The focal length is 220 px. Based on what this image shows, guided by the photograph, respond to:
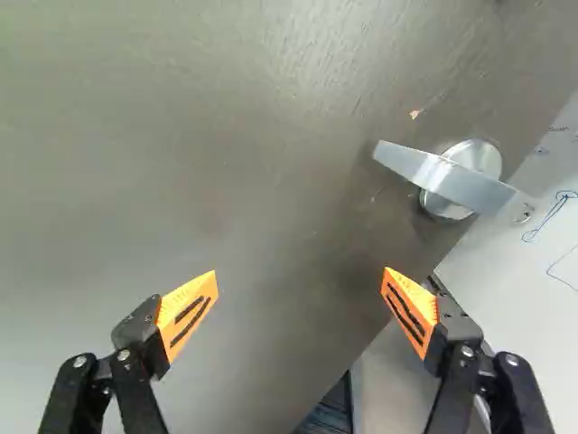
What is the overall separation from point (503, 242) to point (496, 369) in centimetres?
67.6

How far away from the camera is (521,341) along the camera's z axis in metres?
0.451

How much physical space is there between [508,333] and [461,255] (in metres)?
0.268

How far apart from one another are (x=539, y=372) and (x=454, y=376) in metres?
0.552

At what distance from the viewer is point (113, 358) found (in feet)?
0.322

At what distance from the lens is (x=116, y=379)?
9.2cm

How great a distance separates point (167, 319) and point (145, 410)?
0.047m

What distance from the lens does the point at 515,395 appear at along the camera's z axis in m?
0.084

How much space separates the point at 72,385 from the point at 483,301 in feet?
2.543

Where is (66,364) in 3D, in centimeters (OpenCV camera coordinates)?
(-10.8, 6.5, 9.6)

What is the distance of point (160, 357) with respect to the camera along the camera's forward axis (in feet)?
0.374

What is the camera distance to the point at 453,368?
0.096m

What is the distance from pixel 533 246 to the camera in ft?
1.669

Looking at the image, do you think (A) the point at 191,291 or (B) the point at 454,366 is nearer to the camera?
(B) the point at 454,366

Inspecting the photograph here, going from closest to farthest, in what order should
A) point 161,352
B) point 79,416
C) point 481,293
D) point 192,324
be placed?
point 79,416 < point 161,352 < point 192,324 < point 481,293

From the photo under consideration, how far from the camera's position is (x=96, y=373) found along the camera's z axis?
0.322 feet

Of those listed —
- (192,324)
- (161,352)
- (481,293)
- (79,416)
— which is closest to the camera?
(79,416)

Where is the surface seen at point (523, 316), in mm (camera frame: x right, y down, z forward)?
(503, 203, 468)

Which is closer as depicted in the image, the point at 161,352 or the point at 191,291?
the point at 161,352

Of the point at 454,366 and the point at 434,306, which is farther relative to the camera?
the point at 434,306

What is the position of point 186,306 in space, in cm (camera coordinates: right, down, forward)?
(-7.1, 5.2, 13.8)

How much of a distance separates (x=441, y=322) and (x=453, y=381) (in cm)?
3.1

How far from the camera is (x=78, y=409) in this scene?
80 mm
